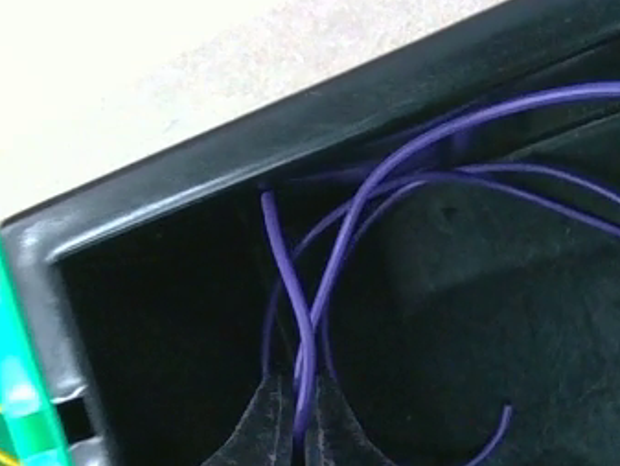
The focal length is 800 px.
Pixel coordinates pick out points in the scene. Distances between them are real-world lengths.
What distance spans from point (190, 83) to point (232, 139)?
0.096 m

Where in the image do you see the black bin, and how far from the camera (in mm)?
(67,249), 126 mm

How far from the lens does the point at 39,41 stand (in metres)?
0.224

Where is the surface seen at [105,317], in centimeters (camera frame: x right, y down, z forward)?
(-3.4, 1.4, 13.2)

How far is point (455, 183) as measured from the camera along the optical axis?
180 millimetres

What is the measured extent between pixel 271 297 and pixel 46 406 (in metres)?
0.069

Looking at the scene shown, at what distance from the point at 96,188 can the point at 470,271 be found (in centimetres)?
9.1

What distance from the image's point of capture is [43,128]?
0.224 metres

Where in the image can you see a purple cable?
(543, 186)

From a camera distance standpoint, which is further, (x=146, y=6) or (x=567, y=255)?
(x=146, y=6)

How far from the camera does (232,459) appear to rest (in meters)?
0.100

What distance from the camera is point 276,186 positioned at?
0.125m

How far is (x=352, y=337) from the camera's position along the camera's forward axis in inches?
7.50

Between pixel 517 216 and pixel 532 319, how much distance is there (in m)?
0.023

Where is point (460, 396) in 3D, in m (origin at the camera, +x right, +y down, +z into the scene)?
(0.035, 0.038, 0.182)

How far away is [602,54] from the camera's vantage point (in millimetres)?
105

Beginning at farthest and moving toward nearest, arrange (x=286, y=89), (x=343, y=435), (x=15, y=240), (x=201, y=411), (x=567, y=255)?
(x=286, y=89) → (x=567, y=255) → (x=201, y=411) → (x=15, y=240) → (x=343, y=435)

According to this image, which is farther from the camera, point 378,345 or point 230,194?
point 378,345

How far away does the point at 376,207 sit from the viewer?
0.599 feet
